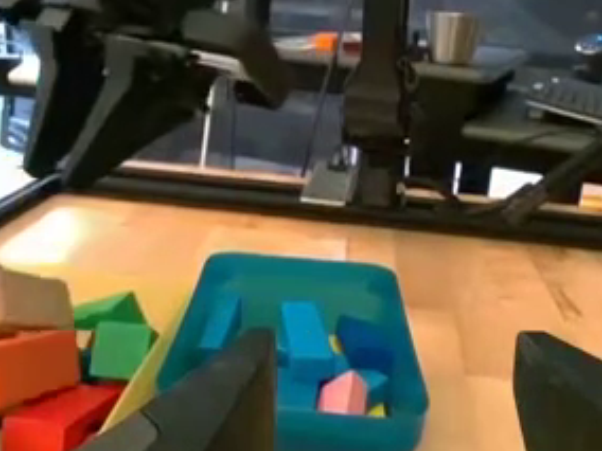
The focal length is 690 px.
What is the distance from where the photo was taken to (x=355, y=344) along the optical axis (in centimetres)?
42.4

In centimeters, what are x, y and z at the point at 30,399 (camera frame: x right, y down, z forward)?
(-13.4, 8.7, 34.2)

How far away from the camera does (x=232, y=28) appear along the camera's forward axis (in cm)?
30.2

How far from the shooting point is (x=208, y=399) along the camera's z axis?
79mm

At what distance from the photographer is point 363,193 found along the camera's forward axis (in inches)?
30.06

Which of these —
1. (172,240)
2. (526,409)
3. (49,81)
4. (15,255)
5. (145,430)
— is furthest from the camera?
(172,240)

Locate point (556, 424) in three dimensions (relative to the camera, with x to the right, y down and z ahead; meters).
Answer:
(0.034, 0.026, 0.089)

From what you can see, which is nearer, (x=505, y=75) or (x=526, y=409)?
(x=526, y=409)

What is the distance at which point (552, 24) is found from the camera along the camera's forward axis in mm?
2790

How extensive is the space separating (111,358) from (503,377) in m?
0.262

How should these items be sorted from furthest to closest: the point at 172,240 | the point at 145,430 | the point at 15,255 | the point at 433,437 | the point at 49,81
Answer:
the point at 172,240, the point at 15,255, the point at 433,437, the point at 49,81, the point at 145,430

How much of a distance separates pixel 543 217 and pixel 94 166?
592 mm

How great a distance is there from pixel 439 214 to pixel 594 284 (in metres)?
0.185

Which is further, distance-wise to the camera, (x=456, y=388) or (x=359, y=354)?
(x=456, y=388)

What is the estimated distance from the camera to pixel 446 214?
2.494 ft

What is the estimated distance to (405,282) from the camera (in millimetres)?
613

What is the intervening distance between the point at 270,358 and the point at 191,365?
0.307m

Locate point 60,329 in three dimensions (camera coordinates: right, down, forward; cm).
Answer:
(-12.5, 5.4, 36.0)

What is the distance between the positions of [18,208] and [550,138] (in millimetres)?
723

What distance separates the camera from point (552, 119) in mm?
1073

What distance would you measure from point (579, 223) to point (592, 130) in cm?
30.8

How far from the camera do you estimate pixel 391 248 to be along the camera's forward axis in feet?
2.277

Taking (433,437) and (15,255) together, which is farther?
(15,255)
